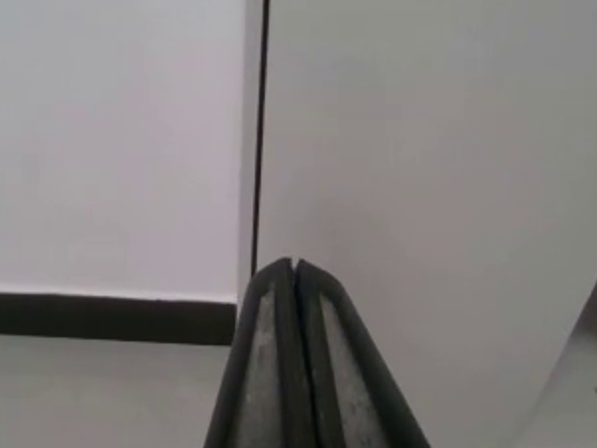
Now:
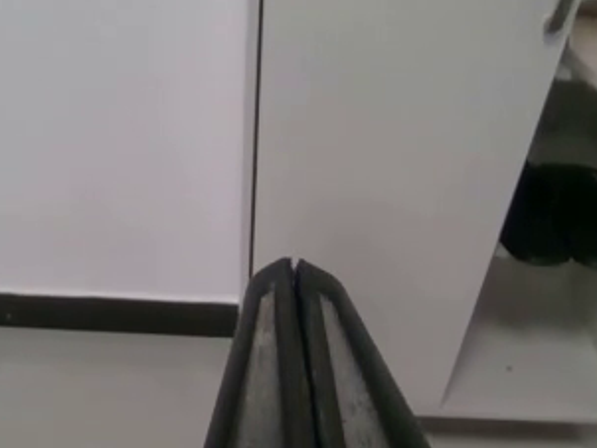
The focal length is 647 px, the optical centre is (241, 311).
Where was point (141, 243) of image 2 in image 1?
[109, 224]
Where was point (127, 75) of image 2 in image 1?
out of view
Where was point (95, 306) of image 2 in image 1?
[53, 307]
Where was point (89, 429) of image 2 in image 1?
out of view
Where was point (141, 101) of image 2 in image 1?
[104, 24]
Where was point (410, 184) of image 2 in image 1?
[514, 108]
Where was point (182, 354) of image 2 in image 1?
[164, 367]
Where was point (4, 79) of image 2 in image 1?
out of view
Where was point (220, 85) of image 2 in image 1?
[212, 1]
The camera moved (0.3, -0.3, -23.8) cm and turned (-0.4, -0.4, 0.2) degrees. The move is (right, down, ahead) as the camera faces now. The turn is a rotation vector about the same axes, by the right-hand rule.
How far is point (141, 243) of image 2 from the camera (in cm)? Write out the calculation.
Match in image 1: (109, 224)
Lens distortion: small
Without the rotation = (109, 224) rotated by (0.4, 0.4, -0.2) degrees = (113, 220)
Parallax in x = 113 - 141 = -28 px
Pixels from centre = 113 - 241 = -128 px
Depth = (focal length * move right - pixels from centre * move ahead) / parallax = (647 * 0.3 - (-128) * (-23.8)) / (-28) = (194.1 - 3046.4) / (-28) = -2852.3 / (-28) = 101.9 cm
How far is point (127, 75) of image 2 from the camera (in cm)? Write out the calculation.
Match in image 1: out of view, so can't triangulate
Depth ~ 84.8 cm
